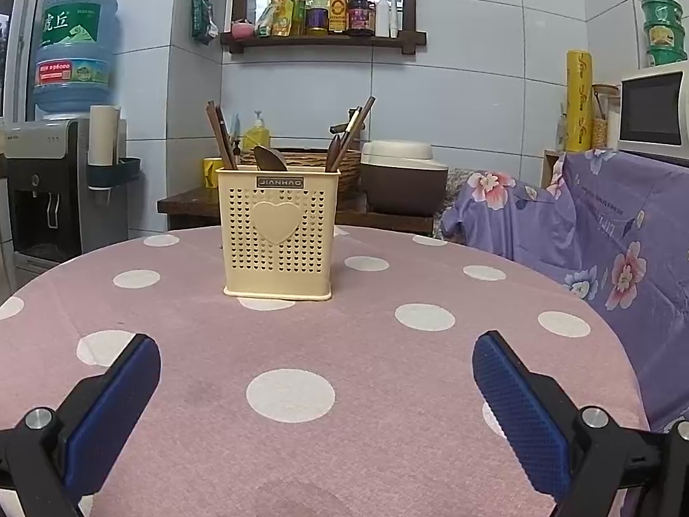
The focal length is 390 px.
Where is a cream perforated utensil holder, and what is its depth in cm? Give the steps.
Position in the image: (275, 216)
Endpoints: (221, 229), (332, 235)
Apparent span = √((332 − 221)² + (235 − 229)²) = 111 px
Physical span ≈ 13.0 cm
Distance = focal length × physical span / apparent span = 390 × 13.0 / 111 = 45.7 cm
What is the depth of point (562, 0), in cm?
114.3
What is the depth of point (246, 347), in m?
0.356
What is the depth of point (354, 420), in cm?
25.8
